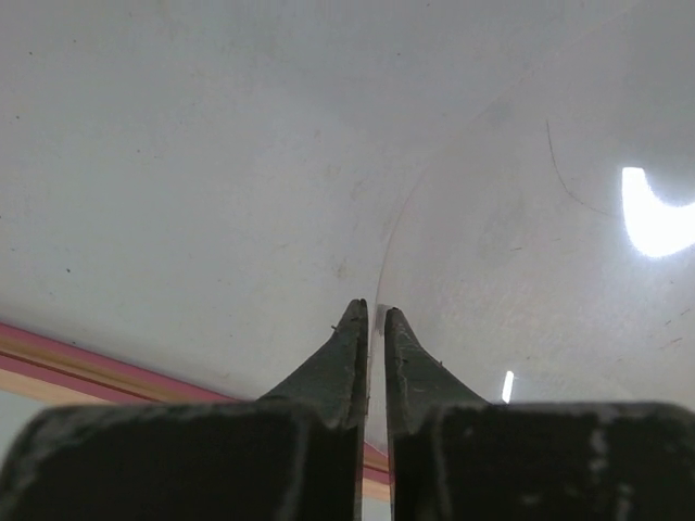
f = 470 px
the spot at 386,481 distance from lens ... 5.5 cm
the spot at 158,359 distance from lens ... 25.0 cm
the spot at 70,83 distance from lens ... 18.0 cm
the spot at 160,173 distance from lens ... 19.6 cm
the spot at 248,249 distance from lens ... 21.2 cm
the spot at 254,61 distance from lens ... 17.2 cm
